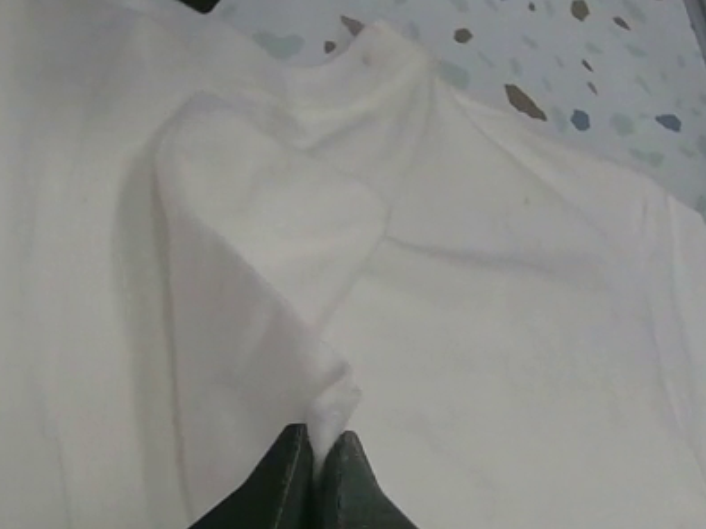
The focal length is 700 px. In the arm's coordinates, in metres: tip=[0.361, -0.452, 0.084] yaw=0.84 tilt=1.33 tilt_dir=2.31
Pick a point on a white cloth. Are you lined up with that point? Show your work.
White cloth: pixel (68, 285)
Going straight down, the gripper lands at: (241, 509)
Error right in the image: about -0.059 m
Error up in the image: about 0.063 m
Image right, in the arm's axes = (cos(yaw), sin(yaw)) = (cos(0.84), sin(0.84)) = (0.667, 0.745)
Image up, in the arm's axes = (-sin(yaw), cos(yaw)) = (-0.745, 0.667)
Move = error right * image right + error up * image up = -0.059 * (0.667, 0.745) + 0.063 * (-0.745, 0.667) = (-0.086, -0.002) m
Target = tip + move = (0.361, -0.452) + (-0.086, -0.002) = (0.275, -0.454) m
Length of the move = sqrt((-0.086)^2 + (-0.002)^2) = 0.086 m
Lined up (within 0.02 m)? 0.086 >= 0.02, so no
